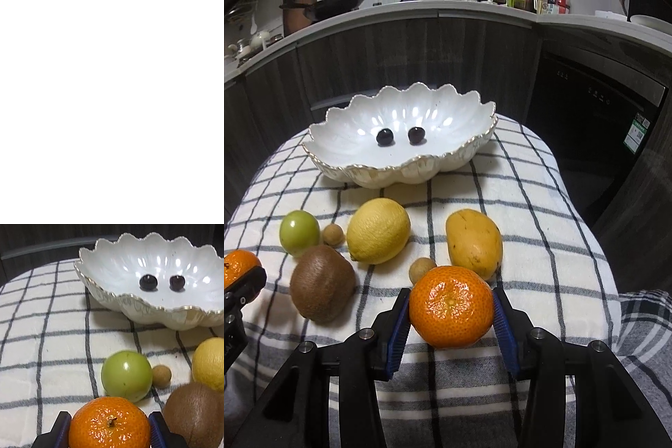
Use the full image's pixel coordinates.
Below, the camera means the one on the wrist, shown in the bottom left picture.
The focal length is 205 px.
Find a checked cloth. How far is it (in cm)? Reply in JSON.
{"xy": [19, 371], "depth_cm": 22.9}
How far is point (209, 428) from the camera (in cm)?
13.2
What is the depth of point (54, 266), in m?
0.434
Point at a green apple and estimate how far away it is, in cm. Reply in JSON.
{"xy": [126, 375], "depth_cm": 17.3}
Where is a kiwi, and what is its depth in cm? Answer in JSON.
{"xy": [194, 418], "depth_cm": 13.7}
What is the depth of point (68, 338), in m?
0.265
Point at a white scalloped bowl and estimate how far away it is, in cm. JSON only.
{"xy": [165, 313], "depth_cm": 21.1}
